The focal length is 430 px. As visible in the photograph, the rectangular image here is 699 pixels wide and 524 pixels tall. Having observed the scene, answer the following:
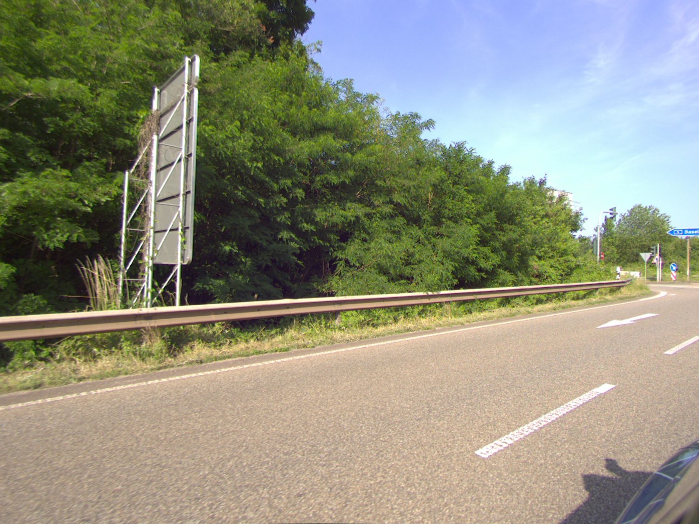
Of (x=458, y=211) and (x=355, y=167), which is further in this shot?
(x=458, y=211)

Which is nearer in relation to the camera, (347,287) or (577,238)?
(347,287)

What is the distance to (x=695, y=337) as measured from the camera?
29.8ft

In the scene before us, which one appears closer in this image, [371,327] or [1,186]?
[1,186]

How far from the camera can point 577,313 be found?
13403 millimetres

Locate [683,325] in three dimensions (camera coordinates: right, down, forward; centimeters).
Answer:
(784, 144, 1079)

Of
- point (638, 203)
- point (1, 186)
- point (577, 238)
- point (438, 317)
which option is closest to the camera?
point (1, 186)

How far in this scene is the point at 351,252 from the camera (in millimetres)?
15754

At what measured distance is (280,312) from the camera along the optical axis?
26.0ft

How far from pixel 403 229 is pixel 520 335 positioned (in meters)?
8.47

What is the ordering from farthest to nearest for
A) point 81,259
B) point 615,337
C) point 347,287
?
point 81,259 → point 347,287 → point 615,337

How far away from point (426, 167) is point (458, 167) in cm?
123

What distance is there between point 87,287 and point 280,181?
6600 mm

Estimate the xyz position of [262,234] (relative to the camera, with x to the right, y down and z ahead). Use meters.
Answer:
(-2.68, -0.81, 13.13)

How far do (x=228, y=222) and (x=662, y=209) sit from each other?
7709 centimetres

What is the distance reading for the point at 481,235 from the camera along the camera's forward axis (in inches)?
702

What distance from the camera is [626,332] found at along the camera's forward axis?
9.75m

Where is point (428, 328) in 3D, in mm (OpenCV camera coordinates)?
(1746, 1416, 9795)

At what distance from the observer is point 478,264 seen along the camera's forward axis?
17.8 meters

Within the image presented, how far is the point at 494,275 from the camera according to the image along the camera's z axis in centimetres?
1915

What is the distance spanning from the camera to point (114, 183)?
8553 mm

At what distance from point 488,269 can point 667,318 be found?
7329mm

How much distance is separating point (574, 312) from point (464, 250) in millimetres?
3797
